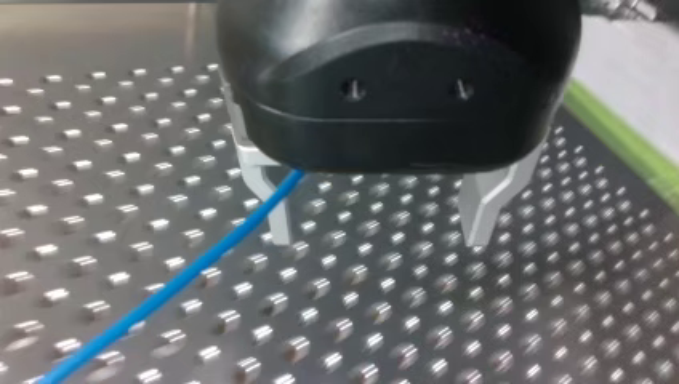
**So how far away from us is point (x=188, y=60) in this picture, in cm? Just the number.**
27.4

**I want to know how far point (x=649, y=348) is from the camera. (in cm) Just the number.**
23.5

**What is the Euclidean distance between point (x=413, y=314) and point (x=599, y=84), in cm? Just the number.**
32.4

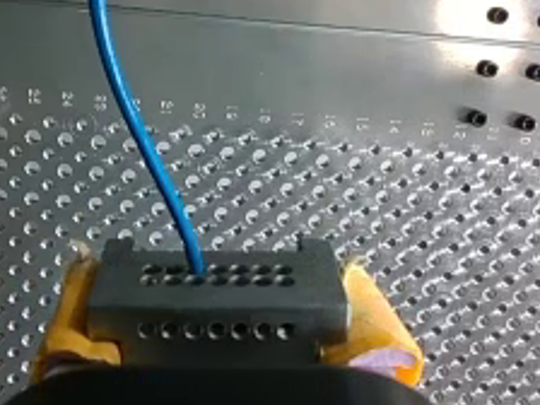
**So how far away from us is point (x=124, y=227) in this picture, in cm? Just the number.**
45.6

**I want to know how far point (x=162, y=66) is from the camera. (in cm) Just the number.**
42.5

**What is the Euclidean distance between point (x=237, y=184) and point (x=427, y=336), in cm? Just the number.**
16.8

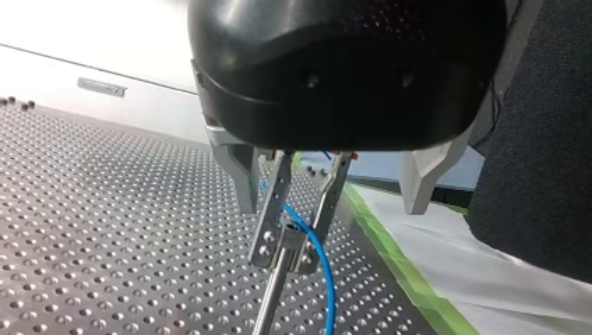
**So how far away from us is point (x=130, y=184) in this picture, in cm? Just the number.**
50.8

**I want to know how far point (x=191, y=187) is from the camera. (in cm) Just the number.**
55.6

**What is the Euclidean distance between point (x=84, y=106) and point (x=191, y=187), in cm? Just the number.**
78.6

